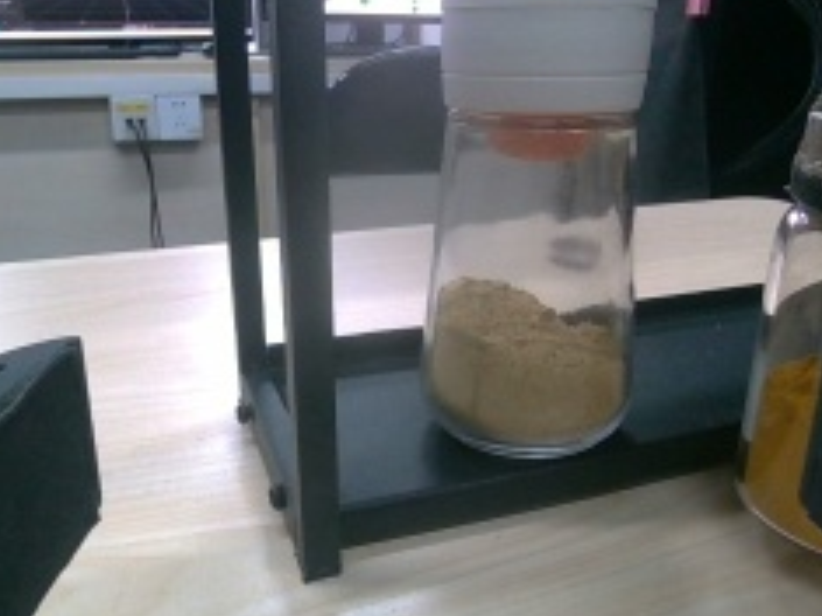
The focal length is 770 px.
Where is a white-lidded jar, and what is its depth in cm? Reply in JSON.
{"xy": [533, 246], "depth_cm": 20.8}
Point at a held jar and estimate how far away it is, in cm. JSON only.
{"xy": [785, 435], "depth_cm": 19.5}
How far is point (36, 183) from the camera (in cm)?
143.2
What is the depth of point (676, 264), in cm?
48.2
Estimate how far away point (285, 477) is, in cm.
21.7
